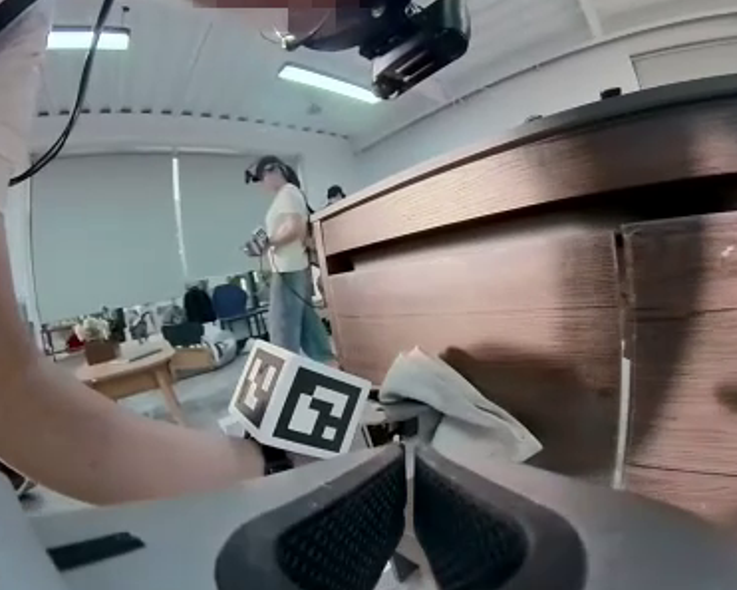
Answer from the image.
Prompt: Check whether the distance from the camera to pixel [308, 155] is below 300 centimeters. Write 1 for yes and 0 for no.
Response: 0

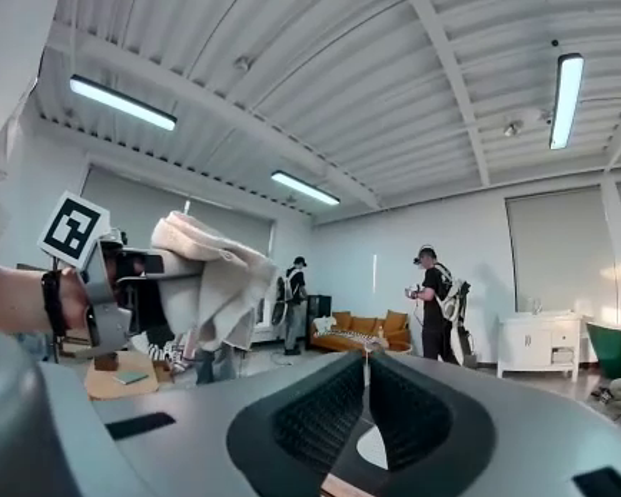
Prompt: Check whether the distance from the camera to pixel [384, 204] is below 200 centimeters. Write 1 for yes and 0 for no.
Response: 0

